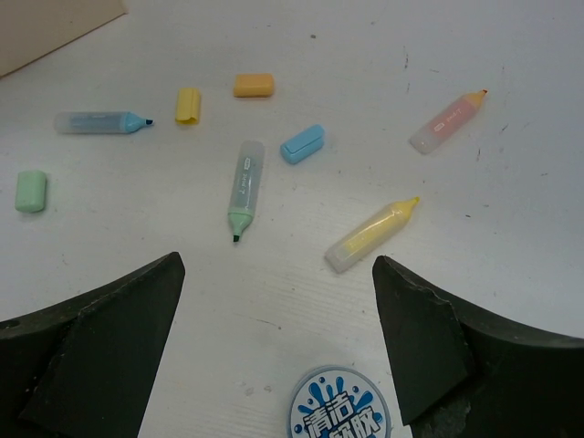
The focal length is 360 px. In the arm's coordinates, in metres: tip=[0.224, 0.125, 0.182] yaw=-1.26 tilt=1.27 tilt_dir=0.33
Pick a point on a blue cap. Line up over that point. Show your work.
Blue cap: at (303, 144)
Spot straight below the gripper: (294, 318)
Offset right in the image: about 0.009 m
Offset up in the image: about 0.161 m
Image right, in the arm's axes = (cos(yaw), sin(yaw)) = (cos(-1.26), sin(-1.26)) = (0.306, -0.952)
Image up, in the arm's axes = (-sin(yaw), cos(yaw)) = (0.952, 0.306)
Move = offset right * image right + offset up * image up = 0.009 * (0.306, -0.952) + 0.161 * (0.952, 0.306) = (0.156, 0.041) m
New position = tip + move = (0.224, 0.125) + (0.156, 0.041) = (0.380, 0.166) m
Length of the move = sqrt(0.156^2 + 0.041^2) = 0.161 m
Lined up before moving (within 0.02 m)? 0.161 >= 0.02, so no
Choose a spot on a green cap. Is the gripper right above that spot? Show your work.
Green cap: at (29, 192)
Spot straight below the gripper: (294, 318)
Offset right in the image: about -0.253 m
Offset up in the image: about 0.112 m
Image right, in the arm's axes = (cos(yaw), sin(yaw)) = (cos(-1.26), sin(-1.26)) = (0.306, -0.952)
Image up, in the arm's axes = (-sin(yaw), cos(yaw)) = (0.952, 0.306)
Move = offset right * image right + offset up * image up = -0.253 * (0.306, -0.952) + 0.112 * (0.952, 0.306) = (0.029, 0.275) m
New position = tip + move = (0.224, 0.125) + (0.029, 0.275) = (0.253, 0.400) m
Length of the move = sqrt(0.029^2 + 0.275^2) = 0.277 m
Lined up (within 0.02 m)? 0.277 >= 0.02, so no
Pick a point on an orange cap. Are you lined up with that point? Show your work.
Orange cap: at (253, 85)
Spot straight below the gripper: (294, 318)
Offset right in the image: about -0.044 m
Offset up in the image: about 0.235 m
Image right, in the arm's axes = (cos(yaw), sin(yaw)) = (cos(-1.26), sin(-1.26)) = (0.306, -0.952)
Image up, in the arm's axes = (-sin(yaw), cos(yaw)) = (0.952, 0.306)
Move = offset right * image right + offset up * image up = -0.044 * (0.306, -0.952) + 0.235 * (0.952, 0.306) = (0.210, 0.114) m
New position = tip + move = (0.224, 0.125) + (0.210, 0.114) = (0.434, 0.239) m
Length of the move = sqrt(0.210^2 + 0.114^2) = 0.239 m
Lined up (within 0.02 m)? 0.239 >= 0.02, so no
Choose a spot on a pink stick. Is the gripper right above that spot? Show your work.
Pink stick: at (444, 120)
Spot straight below the gripper: (294, 318)
Offset right in the image: about 0.151 m
Offset up in the image: about 0.192 m
Image right, in the arm's axes = (cos(yaw), sin(yaw)) = (cos(-1.26), sin(-1.26)) = (0.306, -0.952)
Image up, in the arm's axes = (-sin(yaw), cos(yaw)) = (0.952, 0.306)
Move = offset right * image right + offset up * image up = 0.151 * (0.306, -0.952) + 0.192 * (0.952, 0.306) = (0.229, -0.085) m
New position = tip + move = (0.224, 0.125) + (0.229, -0.085) = (0.453, 0.040) m
Length of the move = sqrt(0.229^2 + (-0.085)^2) = 0.244 m
Lined up (within 0.02 m)? 0.244 >= 0.02, so no
